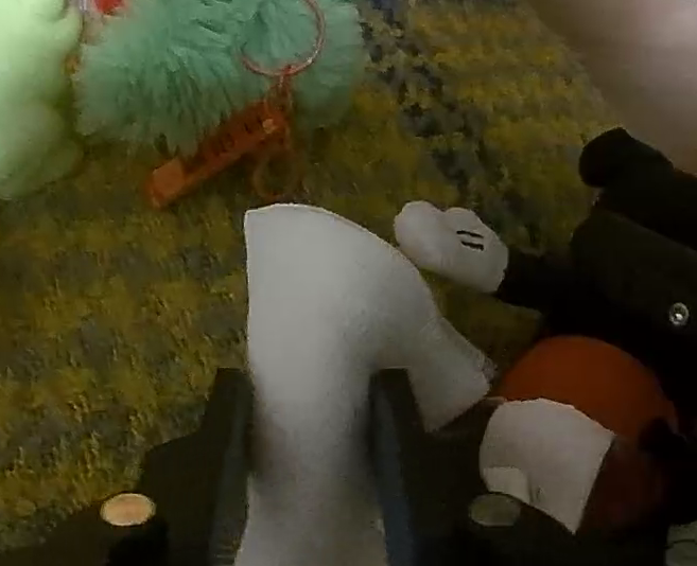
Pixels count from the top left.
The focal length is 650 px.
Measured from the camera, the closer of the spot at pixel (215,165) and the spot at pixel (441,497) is the spot at pixel (441,497).
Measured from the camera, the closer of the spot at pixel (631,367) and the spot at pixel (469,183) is the spot at pixel (631,367).
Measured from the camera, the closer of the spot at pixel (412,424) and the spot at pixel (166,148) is the spot at pixel (412,424).
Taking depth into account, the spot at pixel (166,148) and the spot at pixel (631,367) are 11.8 cm apart.
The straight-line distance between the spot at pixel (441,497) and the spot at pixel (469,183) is 12.8 cm.
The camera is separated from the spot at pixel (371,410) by 11.5 cm.
